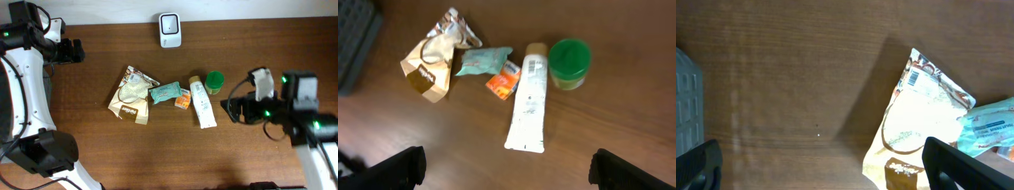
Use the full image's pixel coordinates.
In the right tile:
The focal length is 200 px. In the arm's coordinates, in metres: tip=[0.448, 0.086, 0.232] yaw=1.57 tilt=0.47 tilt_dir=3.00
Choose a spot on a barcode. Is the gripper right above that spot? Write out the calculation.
Barcode: pixel (912, 77)
Where the gripper would land: (812, 98)
Offset right in the image ≈ 0.156 m
Offset up in the image ≈ 0.037 m
Image right, in the arm's axes = (cos(yaw), sin(yaw)) = (cos(1.57), sin(1.57)) = (0.001, 1.000)
Image up, in the arm's axes = (-sin(yaw), cos(yaw)) = (-1.000, 0.001)
Move = offset right * image right + offset up * image up = 0.156 * (0.001, 1.000) + 0.037 * (-1.000, 0.001) = (-0.037, 0.156) m
Target = tip + move = (0.448, 0.086) + (-0.037, 0.156) = (0.411, 0.242) m
Distance to move = sqrt((-0.037)^2 + 0.156^2) = 0.160 m
Lined up (within 0.02 m)? 0.160 >= 0.02, so no
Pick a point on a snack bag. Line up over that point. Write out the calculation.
Snack bag: pixel (923, 120)
Where the gripper would land: (812, 98)
Offset right in the image ≈ 0.175 m
Offset up in the image ≈ -0.032 m
Image right, in the arm's axes = (cos(yaw), sin(yaw)) = (cos(1.57), sin(1.57)) = (0.001, 1.000)
Image up, in the arm's axes = (-sin(yaw), cos(yaw)) = (-1.000, 0.001)
Move = offset right * image right + offset up * image up = 0.175 * (0.001, 1.000) + (-0.032) * (-1.000, 0.001) = (0.032, 0.175) m
Target = tip + move = (0.448, 0.086) + (0.032, 0.175) = (0.480, 0.261) m
Distance to move = sqrt(0.032^2 + 0.175^2) = 0.178 m
Already lined up (within 0.02 m)? 0.178 >= 0.02, so no
